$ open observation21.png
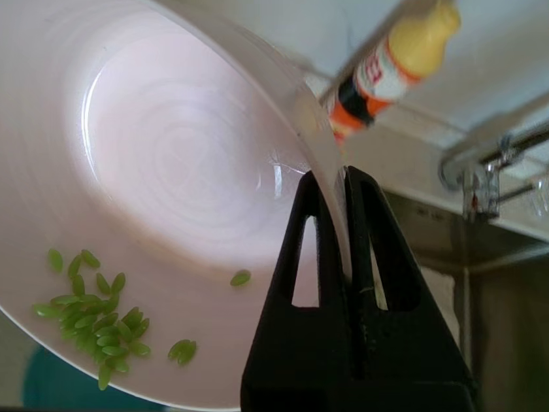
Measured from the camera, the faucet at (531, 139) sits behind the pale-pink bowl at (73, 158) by 32.4 cm.
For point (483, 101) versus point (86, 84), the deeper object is point (483, 101).
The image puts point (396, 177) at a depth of 55.9 cm.
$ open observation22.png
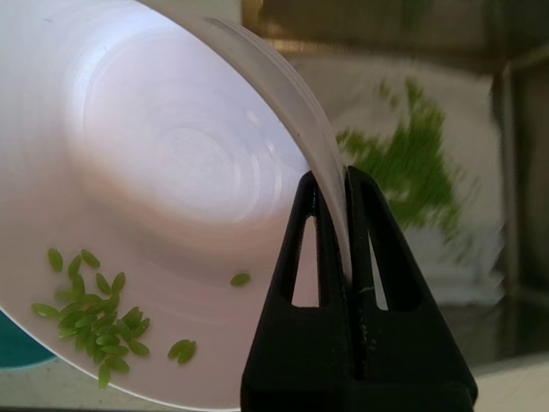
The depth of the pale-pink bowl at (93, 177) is 15.9 cm.
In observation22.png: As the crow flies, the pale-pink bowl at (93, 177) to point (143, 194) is 1.8 cm.
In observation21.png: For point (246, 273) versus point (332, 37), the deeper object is point (332, 37).
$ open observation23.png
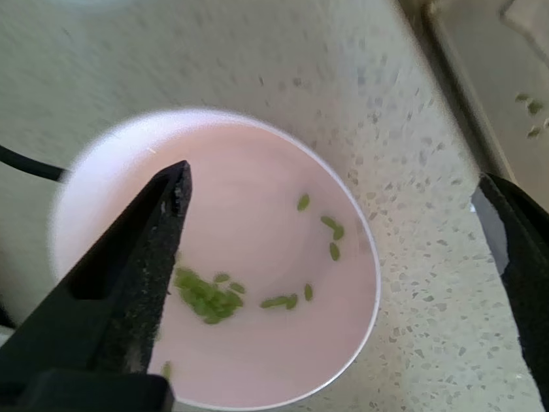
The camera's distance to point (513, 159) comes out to 33.3 cm.
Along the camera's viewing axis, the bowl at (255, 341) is 21.5 cm out.
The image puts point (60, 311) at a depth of 7.4 cm.
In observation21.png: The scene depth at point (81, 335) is 14.1 cm.
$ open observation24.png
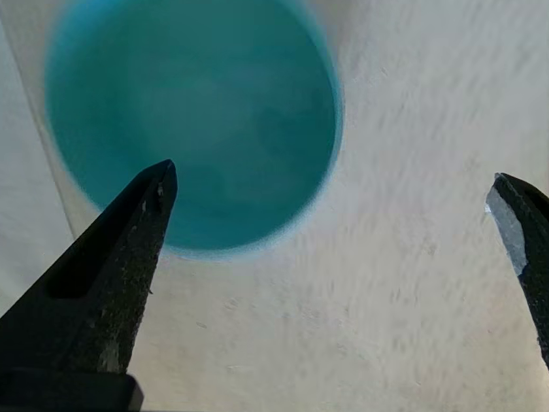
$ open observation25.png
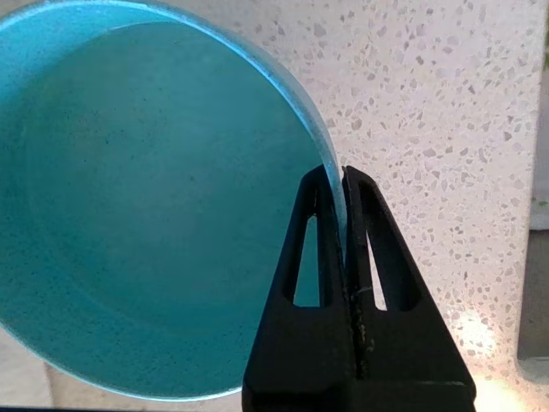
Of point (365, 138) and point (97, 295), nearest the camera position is point (97, 295).
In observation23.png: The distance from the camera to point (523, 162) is 33.2 cm.
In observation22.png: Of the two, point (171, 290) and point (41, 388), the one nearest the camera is point (171, 290).
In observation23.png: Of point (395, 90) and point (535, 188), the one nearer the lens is point (395, 90).
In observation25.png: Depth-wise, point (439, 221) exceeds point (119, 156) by 5.0 cm.
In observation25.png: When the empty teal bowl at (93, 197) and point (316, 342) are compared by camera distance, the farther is the empty teal bowl at (93, 197).
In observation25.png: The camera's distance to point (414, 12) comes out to 17.9 cm.
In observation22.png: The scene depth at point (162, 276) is 16.2 cm.
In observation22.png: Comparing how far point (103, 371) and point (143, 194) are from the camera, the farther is point (143, 194).
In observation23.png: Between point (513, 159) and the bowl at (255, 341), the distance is 25.9 cm.
